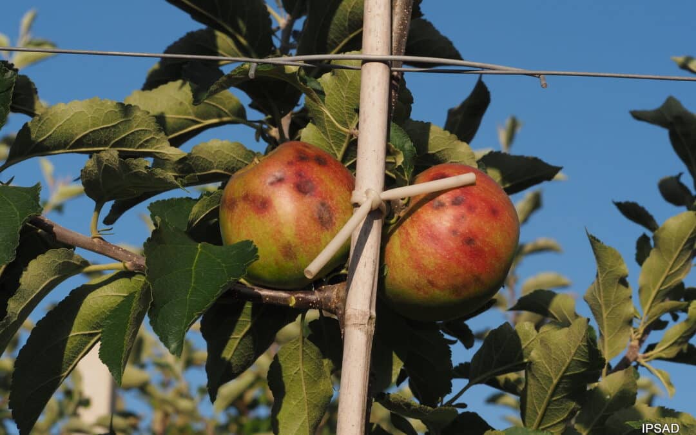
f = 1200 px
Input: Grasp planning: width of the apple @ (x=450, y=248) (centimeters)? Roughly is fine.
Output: 8
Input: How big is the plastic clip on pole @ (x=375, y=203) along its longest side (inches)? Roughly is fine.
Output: 3
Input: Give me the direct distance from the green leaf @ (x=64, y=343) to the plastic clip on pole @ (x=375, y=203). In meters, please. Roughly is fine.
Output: 0.19
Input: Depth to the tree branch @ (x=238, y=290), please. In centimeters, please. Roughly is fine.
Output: 60
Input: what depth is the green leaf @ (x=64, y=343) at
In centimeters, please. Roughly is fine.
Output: 62
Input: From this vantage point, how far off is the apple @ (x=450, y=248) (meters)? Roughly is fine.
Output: 0.59
